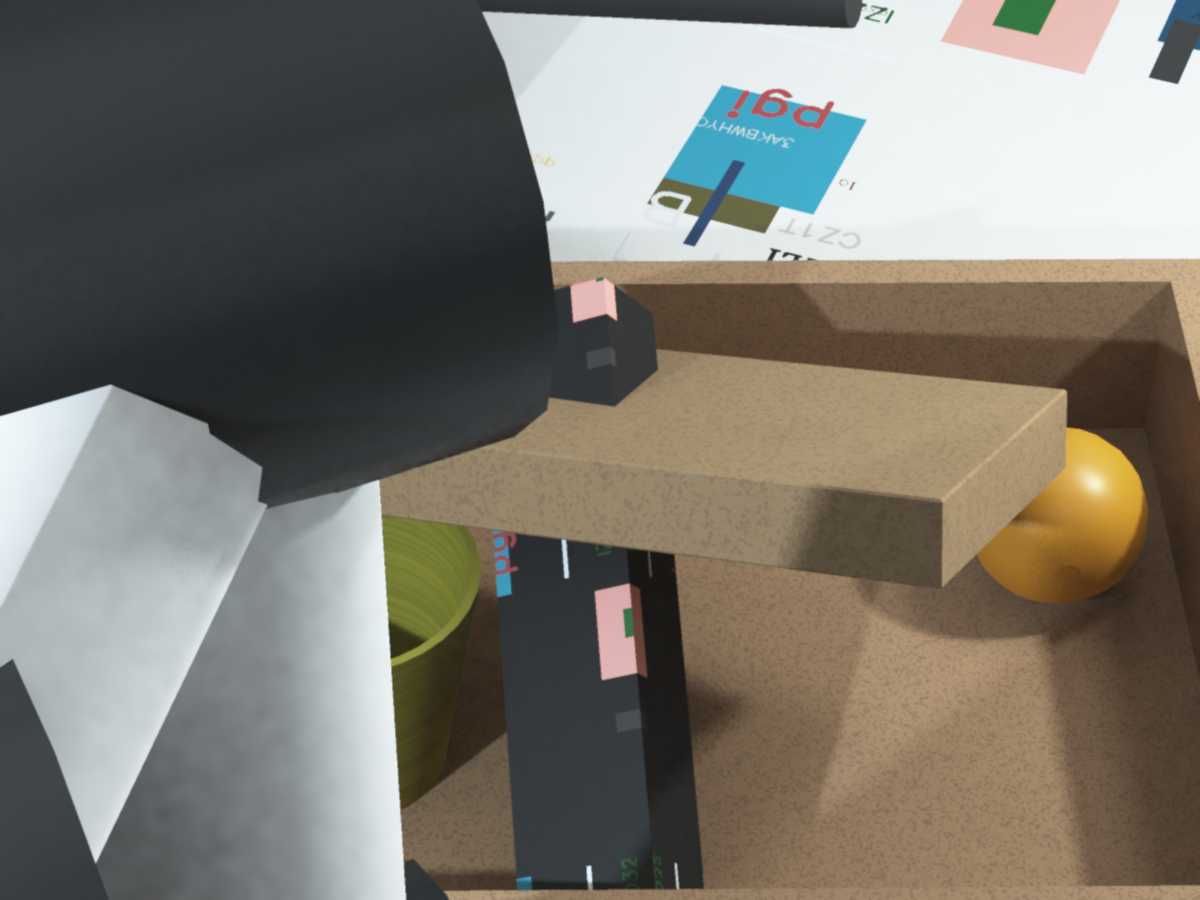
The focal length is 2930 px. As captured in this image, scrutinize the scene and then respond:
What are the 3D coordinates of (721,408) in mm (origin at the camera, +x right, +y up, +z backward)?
(38, 13, -926)

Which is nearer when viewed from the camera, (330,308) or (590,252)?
(330,308)

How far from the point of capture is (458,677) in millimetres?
944

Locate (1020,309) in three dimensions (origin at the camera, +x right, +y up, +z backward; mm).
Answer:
(152, 51, -1064)

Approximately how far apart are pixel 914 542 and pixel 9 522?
420 mm

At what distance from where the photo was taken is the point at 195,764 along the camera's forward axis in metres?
0.558

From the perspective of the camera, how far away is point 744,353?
1076 millimetres

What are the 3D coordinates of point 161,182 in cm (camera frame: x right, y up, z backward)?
(-7.0, 4.3, -47.1)

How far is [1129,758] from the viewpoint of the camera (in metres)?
0.985

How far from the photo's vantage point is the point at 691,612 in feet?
3.392

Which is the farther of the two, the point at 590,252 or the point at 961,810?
the point at 590,252

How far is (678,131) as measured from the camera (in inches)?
48.96

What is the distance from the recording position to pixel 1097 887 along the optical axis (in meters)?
0.854

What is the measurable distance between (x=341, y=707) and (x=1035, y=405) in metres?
0.400

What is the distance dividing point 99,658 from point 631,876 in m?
0.433

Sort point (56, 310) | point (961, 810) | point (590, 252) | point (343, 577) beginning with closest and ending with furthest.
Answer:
1. point (56, 310)
2. point (343, 577)
3. point (961, 810)
4. point (590, 252)

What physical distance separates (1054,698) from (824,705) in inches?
3.11

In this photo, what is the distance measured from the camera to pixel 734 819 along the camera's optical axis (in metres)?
0.965

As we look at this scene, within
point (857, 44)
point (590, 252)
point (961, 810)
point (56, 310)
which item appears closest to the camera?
point (56, 310)

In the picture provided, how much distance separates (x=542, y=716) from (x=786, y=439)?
116 millimetres

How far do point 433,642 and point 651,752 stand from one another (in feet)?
0.247

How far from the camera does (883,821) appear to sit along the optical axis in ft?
3.166

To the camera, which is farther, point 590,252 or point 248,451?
point 590,252
